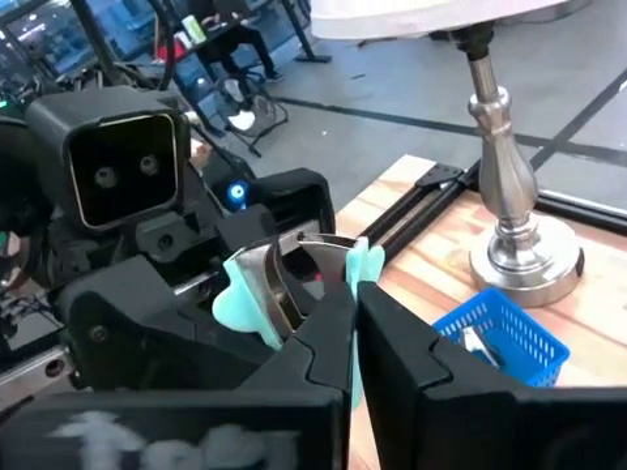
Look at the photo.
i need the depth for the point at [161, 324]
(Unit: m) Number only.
0.12
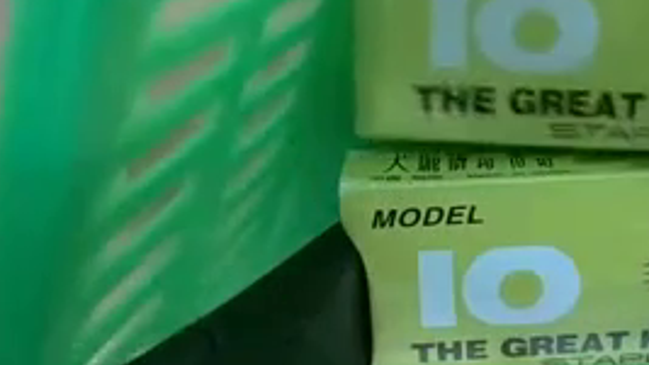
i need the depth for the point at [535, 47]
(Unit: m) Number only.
0.09
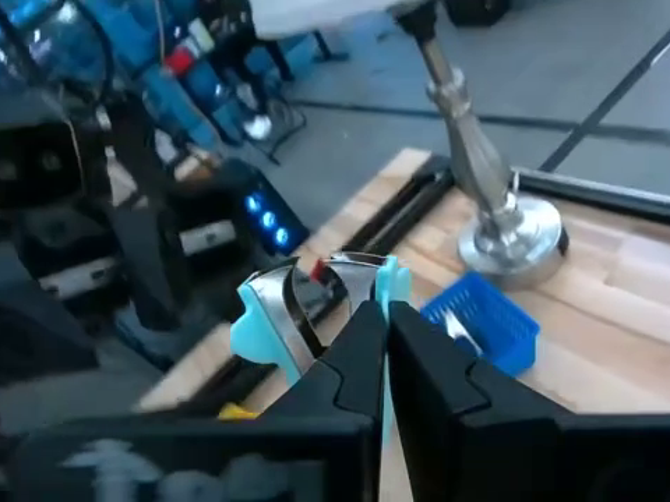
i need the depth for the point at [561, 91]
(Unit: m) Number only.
2.31
